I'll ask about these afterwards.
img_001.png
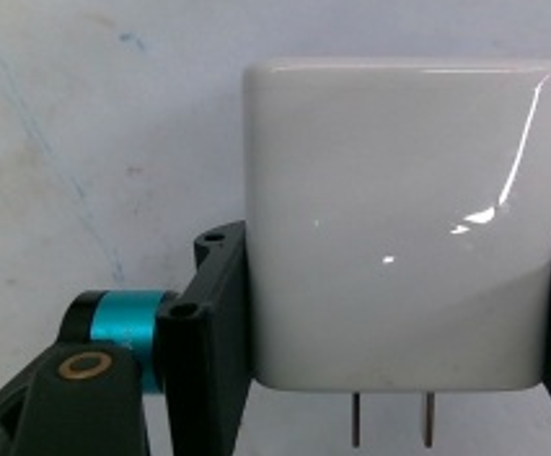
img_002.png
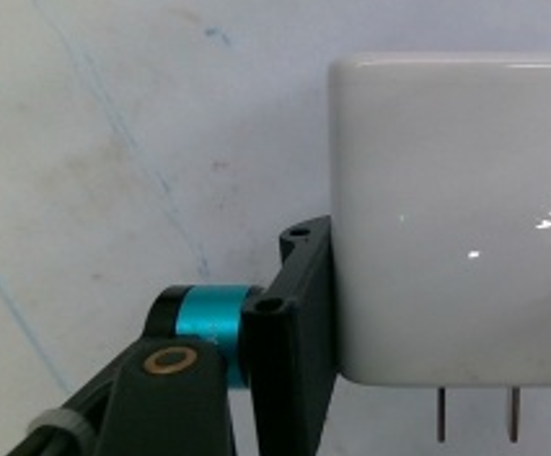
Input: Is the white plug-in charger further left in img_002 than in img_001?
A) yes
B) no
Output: B)
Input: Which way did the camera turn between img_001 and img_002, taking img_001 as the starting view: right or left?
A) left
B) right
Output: A)
